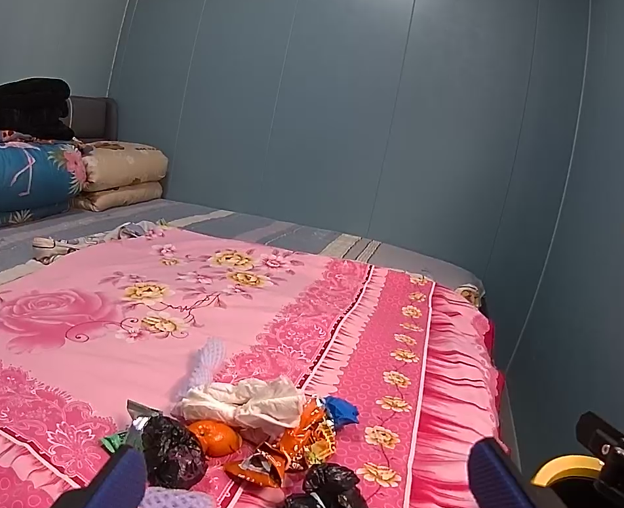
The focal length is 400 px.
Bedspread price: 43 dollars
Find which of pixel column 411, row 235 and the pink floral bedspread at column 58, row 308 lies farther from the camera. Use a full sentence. From the camera's viewpoint, the farther of pixel column 411, row 235 and the pink floral bedspread at column 58, row 308 is pixel column 411, row 235.
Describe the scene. A bed with a pink floral cover stands against blue-grey panelled walls, with folded bedding stacked at the far left. A pile of crumpled wrappers, bags and cloth-like items lies on the near part of the bed. Dark gripper tips show at the bottom, and part of a yellow-rimmed container is at the lower right.
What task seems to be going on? Probably clearing litter off a bed
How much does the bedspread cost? 43 dollars
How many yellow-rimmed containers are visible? One
